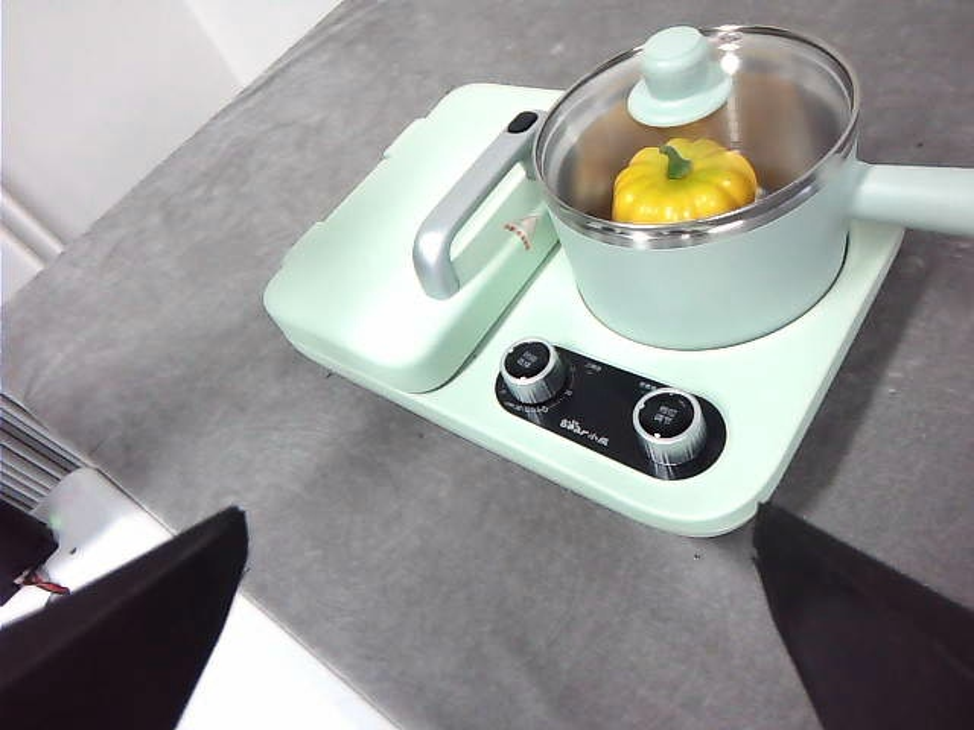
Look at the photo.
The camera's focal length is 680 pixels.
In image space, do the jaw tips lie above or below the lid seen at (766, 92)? In the picture, the jaw tips are below the lid seen at (766, 92).
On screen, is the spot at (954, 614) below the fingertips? Yes.
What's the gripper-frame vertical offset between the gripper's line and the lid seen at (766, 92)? Just 74 millimeters up.
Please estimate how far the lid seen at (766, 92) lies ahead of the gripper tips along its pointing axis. 274 millimeters forward.
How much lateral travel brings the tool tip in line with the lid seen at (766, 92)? Probably 136 millimeters to the right.
